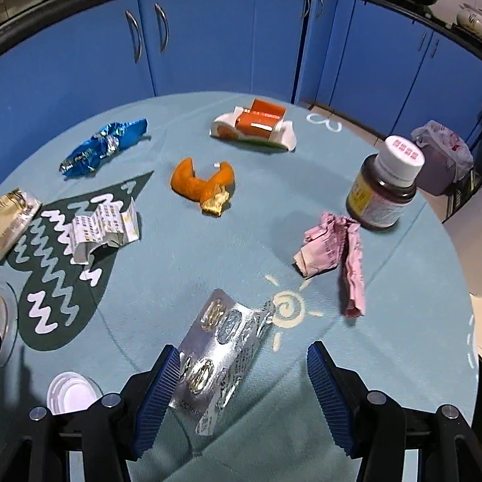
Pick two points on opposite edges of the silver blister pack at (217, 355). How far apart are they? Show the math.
True span ≈ 3.9 cm
Edge pixels: (185, 337), (247, 372)
Apparent span = √((247 − 185)² + (372 − 337)²) = 71 px
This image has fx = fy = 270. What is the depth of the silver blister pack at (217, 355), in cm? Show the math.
Distance = focal length × true span / apparent span = 270 × 3.9 / 71 = 14.8 cm
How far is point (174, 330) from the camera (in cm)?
15.4
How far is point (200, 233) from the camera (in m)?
0.18
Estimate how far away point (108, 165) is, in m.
0.22
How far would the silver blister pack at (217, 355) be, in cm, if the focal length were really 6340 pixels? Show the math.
Distance = focal length × true span / apparent span = 6340 × 3.9 / 71 = 348.3 cm
